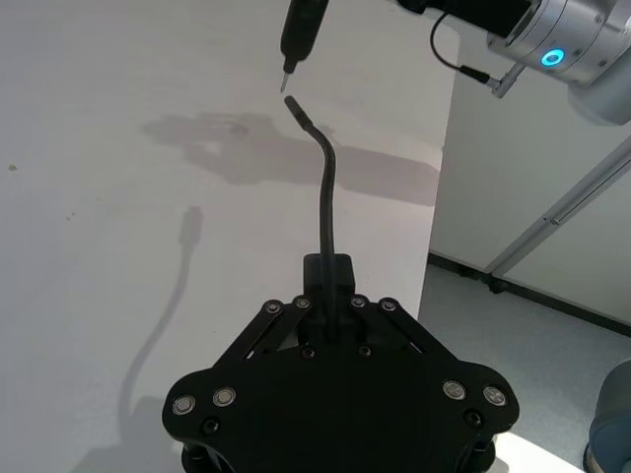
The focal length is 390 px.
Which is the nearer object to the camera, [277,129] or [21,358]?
[21,358]

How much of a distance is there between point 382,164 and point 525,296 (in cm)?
116.3

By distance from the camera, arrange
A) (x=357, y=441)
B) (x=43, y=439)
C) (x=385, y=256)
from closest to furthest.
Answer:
(x=357, y=441) → (x=43, y=439) → (x=385, y=256)

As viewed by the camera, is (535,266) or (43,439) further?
(535,266)

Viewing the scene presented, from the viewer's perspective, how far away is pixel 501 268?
4.085ft

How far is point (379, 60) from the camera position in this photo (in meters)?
0.57

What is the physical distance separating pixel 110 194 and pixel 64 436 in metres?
0.20

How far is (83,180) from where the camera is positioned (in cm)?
36.2

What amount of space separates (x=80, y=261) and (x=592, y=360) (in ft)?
5.01

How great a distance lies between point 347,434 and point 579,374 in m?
1.49

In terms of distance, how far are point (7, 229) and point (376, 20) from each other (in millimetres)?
582

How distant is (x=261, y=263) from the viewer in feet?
1.19

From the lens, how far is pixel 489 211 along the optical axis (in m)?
1.10

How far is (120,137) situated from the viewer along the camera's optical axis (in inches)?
15.93

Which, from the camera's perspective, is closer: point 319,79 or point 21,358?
point 21,358

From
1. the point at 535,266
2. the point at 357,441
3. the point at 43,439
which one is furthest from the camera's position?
the point at 535,266

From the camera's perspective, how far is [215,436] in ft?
0.30

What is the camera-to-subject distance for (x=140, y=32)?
0.51m

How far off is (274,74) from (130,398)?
41.0 cm

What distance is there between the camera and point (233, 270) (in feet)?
1.17

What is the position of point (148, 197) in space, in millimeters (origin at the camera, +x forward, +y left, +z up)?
(375, 163, 32)

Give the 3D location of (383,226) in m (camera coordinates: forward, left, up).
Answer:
(0.410, -0.069, 0.005)

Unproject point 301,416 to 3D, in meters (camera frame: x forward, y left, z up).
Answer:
(0.095, 0.004, -0.046)
